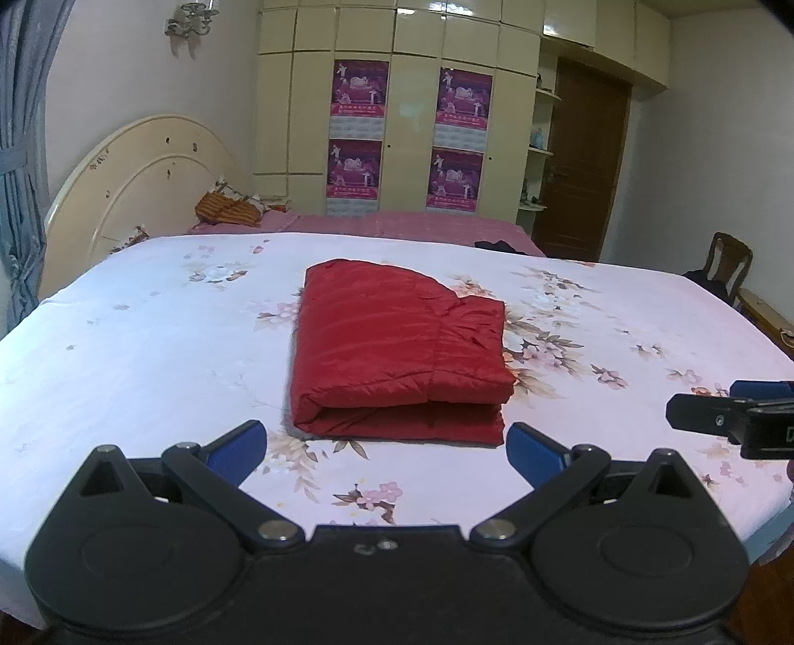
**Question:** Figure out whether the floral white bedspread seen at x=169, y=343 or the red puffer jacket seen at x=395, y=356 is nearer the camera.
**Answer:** The red puffer jacket.

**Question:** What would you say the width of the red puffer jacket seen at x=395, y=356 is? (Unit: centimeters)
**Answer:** 22.9 cm.

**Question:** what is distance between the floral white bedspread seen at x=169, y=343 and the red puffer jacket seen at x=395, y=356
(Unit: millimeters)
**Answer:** 341 mm.

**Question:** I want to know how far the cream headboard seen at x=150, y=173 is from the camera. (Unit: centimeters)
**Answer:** 125.3 cm.

